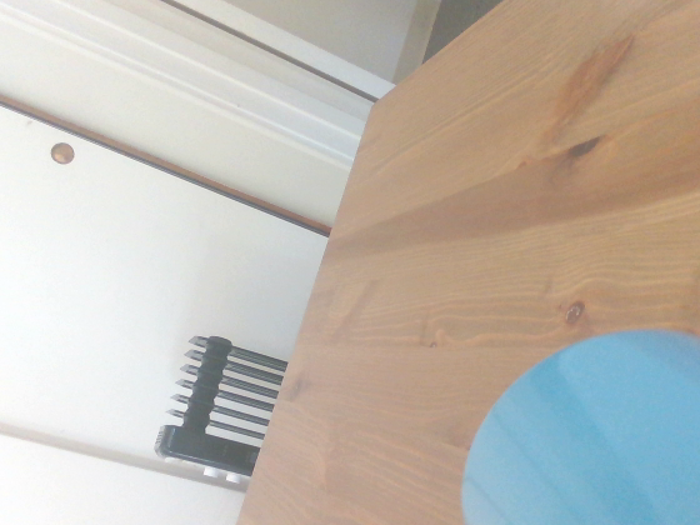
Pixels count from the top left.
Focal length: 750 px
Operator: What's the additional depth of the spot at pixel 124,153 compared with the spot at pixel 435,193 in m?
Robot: 1.73 m
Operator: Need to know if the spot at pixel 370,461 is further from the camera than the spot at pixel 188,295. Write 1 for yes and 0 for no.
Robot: 0
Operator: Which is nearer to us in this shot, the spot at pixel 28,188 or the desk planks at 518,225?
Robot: The desk planks at 518,225
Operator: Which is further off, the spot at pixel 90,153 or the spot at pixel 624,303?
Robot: The spot at pixel 90,153
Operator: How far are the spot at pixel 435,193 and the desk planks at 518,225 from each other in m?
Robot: 0.12 m
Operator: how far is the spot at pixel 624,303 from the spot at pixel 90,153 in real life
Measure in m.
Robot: 2.10 m
